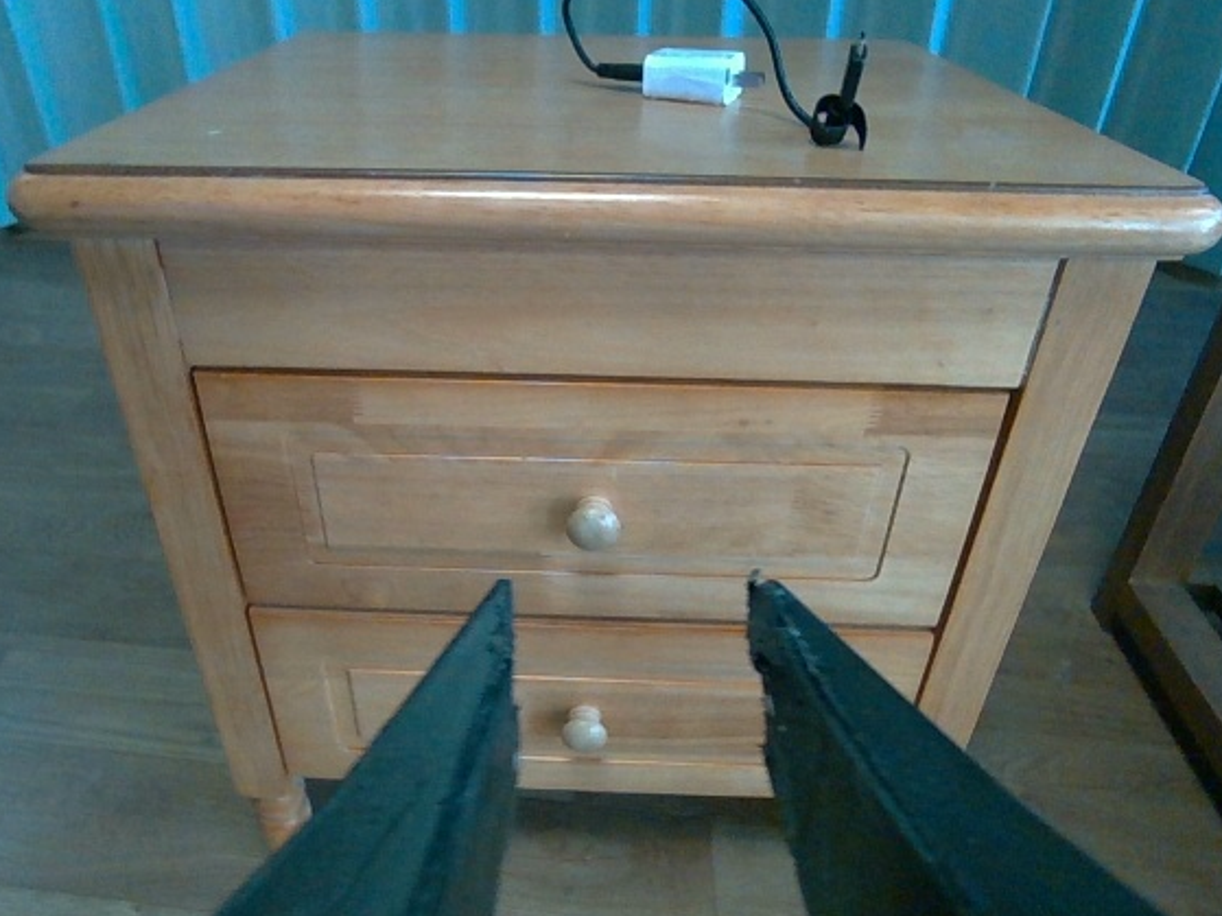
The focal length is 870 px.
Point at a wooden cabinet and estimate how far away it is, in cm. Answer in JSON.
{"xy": [613, 200], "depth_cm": 32.1}
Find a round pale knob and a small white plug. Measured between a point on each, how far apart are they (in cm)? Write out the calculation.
Round pale knob: pixel (595, 519), depth ≈ 39.7 cm
Small white plug: pixel (694, 79), depth ≈ 43.6 cm
Difference in the image plane ≈ 22.2 cm
Depth difference = 43.6 - 39.7 = 3.9 cm
Total distance = √(difference in the image plane² + depth difference²) = √(22.2² + 3.9²) = 22.5 cm
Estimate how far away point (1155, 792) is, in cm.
64.5
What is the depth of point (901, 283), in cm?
34.4
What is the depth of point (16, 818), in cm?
62.9
